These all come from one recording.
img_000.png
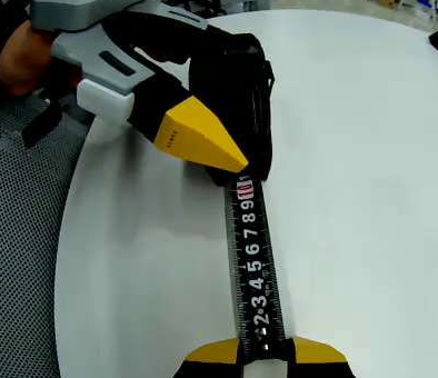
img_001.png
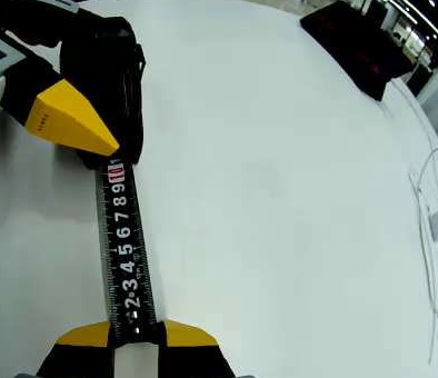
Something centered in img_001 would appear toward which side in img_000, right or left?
Right.
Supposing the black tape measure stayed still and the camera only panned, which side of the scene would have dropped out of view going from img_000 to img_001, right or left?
Left.
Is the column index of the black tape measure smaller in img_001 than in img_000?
Yes.
